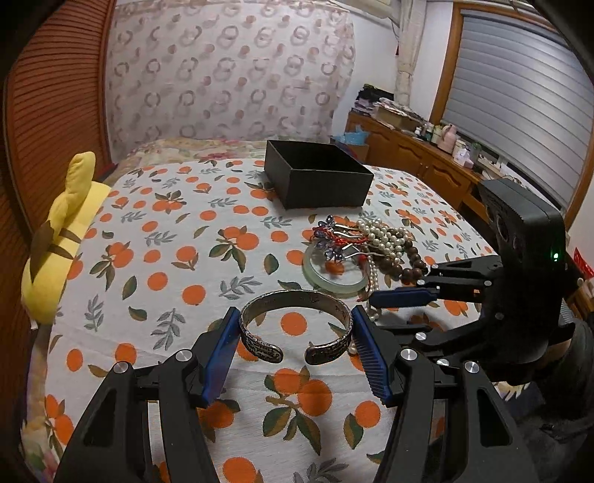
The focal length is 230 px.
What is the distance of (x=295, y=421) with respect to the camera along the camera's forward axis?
0.121 metres

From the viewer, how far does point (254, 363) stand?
147 mm

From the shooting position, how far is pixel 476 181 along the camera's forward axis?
39.83 inches

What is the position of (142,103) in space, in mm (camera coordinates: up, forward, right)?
(1308, 1323, -1344)

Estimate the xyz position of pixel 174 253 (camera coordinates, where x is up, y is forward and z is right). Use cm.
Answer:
(-0.1, 20.8, -12.4)

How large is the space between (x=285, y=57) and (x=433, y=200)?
1979mm

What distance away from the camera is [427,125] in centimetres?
154.0

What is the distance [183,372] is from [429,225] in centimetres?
40.2

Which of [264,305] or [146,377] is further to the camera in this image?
[264,305]

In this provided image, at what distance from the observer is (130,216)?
0.774ft

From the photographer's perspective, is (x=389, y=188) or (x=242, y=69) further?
(x=242, y=69)

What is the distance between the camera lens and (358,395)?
0.140m

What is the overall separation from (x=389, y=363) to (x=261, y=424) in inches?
3.92

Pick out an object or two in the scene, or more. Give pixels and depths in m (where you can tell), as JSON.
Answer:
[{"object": "orange-fruit print cloth", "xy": [178, 237], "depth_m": 0.225}, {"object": "yellow plush toy", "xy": [63, 230]}, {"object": "open black box", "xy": [315, 174], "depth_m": 0.271}, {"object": "silver cuff bracelet", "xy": [295, 301]}, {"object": "wooden cabinet", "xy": [415, 152], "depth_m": 1.425}]

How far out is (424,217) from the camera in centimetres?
36.6

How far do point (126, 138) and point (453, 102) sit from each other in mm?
2983

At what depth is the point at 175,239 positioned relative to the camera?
223mm

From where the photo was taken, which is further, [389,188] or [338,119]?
[338,119]
